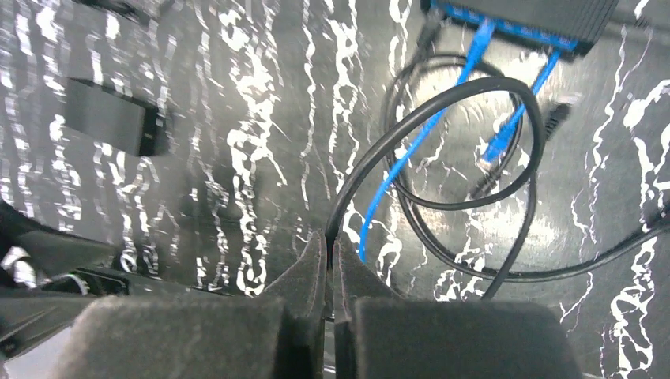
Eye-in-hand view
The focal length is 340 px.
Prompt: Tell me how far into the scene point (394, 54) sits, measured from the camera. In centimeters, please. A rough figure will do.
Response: 34 centimeters

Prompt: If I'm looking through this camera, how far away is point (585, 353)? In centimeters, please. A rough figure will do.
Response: 32 centimeters

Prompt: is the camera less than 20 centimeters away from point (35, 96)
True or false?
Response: false

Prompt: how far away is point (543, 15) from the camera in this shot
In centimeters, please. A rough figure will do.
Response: 26 centimeters

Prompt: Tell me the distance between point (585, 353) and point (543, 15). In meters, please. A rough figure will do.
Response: 0.31 meters

